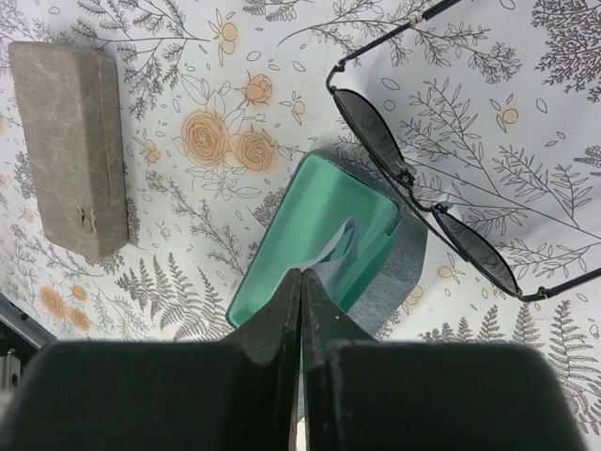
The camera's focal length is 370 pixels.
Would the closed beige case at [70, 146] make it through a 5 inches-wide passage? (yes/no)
Yes
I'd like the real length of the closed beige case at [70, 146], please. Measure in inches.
6.4
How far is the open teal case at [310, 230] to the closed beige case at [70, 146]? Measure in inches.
7.3
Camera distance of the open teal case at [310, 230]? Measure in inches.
9.8
